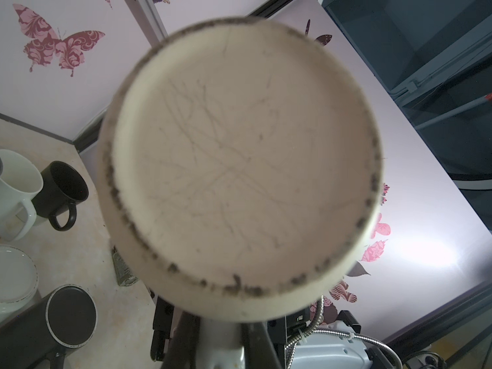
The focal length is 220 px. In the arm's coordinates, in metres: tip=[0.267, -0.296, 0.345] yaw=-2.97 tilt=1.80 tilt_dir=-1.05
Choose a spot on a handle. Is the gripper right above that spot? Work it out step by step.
Handle: pixel (221, 358)
Spot straight below the gripper: below the picture
Gap right in the picture ~ -0.003 m
Gap up in the picture ~ -0.028 m, after correcting for the viewing angle (in raw pixels, the point is above the landing spot)
Picture right, in the arm's axes = (cos(yaw), sin(yaw)) = (cos(-2.97), sin(-2.97)) = (-0.985, -0.171)
Picture up, in the arm's axes = (-sin(yaw), cos(yaw)) = (0.171, -0.985)
Move = gap right * picture right + gap up * picture up = -0.003 * (-0.985, -0.171) + (-0.028) * (0.171, -0.985) = (-0.002, 0.028) m
Goal = tip + move = (0.267, -0.296) + (-0.002, 0.028) = (0.265, -0.268) m
Distance to move = sqrt((-0.002)**2 + 0.028**2) = 0.028 m
Lined up (within 0.02 m)? 0.028 >= 0.02, so no
